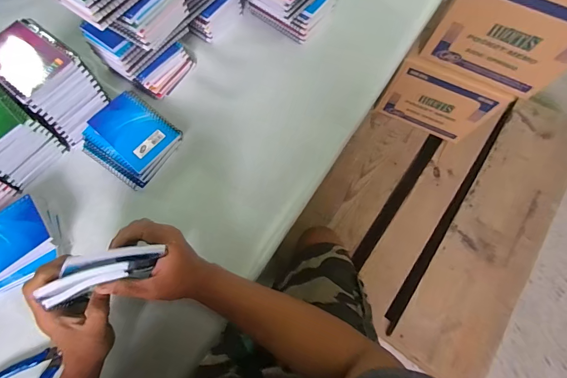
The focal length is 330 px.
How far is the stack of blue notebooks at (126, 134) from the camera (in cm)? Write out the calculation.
Edges: (92, 116), (159, 170)
Physical size ≈ 13.3 cm
Size in pixels = sqrt((159 - 92)^2 + (170 - 116)^2) = 86 px
Depth = focal length * physical size / size in pixels = 330 * 13.3 / 86 = 51.0 cm
